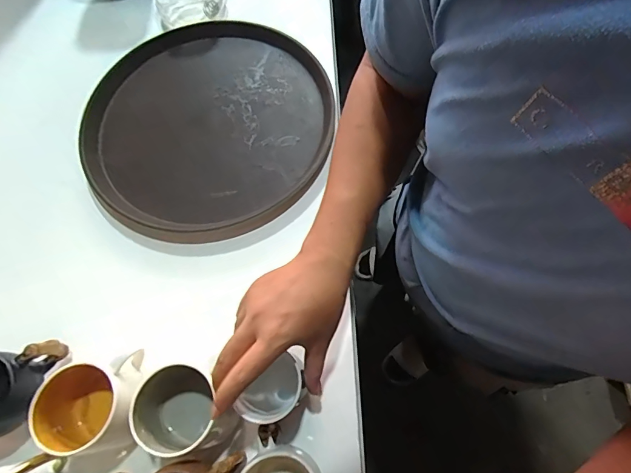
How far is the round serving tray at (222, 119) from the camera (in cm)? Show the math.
Edges: (79, 132), (334, 132)
Actual size ≈ 36.0 cm
Apparent size = 334 - 79 = 255 px
Focal length ≈ 380 px
Depth = focal length × actual size / apparent size = 380 × 36.0 / 255 = 53.6 cm
